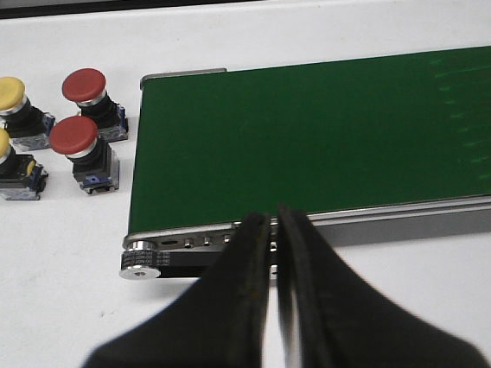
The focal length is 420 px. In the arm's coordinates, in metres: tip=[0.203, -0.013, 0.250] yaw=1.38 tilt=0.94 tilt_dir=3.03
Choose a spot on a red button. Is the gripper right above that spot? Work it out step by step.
Red button: at (84, 85)
Spot straight below the gripper: (291, 366)
Offset right in the image ≈ -0.179 m
Offset up in the image ≈ 0.212 m
Image right, in the arm's axes = (cos(yaw), sin(yaw)) = (cos(1.38), sin(1.38)) = (0.190, 0.982)
Image up, in the arm's axes = (-sin(yaw), cos(yaw)) = (-0.982, 0.190)
Move = offset right · image right + offset up · image up = -0.179 · (0.190, 0.982) + 0.212 · (-0.982, 0.190) = (-0.242, -0.135) m
Goal = tip + move = (0.203, -0.013) + (-0.242, -0.135) = (-0.039, -0.148) m
Distance to move = √((-0.242)² + (-0.135)²) = 0.277 m
Lined up (within 0.02 m)? 0.277 ≥ 0.02, so no
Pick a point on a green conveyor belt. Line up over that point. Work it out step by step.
Green conveyor belt: at (436, 125)
Spot straight below the gripper: (291, 366)
Offset right in the image ≈ 0.121 m
Offset up in the image ≈ 0.169 m
Image right, in the arm's axes = (cos(yaw), sin(yaw)) = (cos(1.38), sin(1.38)) = (0.190, 0.982)
Image up, in the arm's axes = (-sin(yaw), cos(yaw)) = (-0.982, 0.190)
Move = offset right · image right + offset up · image up = 0.121 · (0.190, 0.982) + 0.169 · (-0.982, 0.190) = (-0.143, 0.151) m
Goal = tip + move = (0.203, -0.013) + (-0.143, 0.151) = (0.060, 0.138) m
Distance to move = √((-0.143)² + 0.151²) = 0.208 m
Lined up to begin with (within 0.02 m)? 0.208 ≥ 0.02, so no
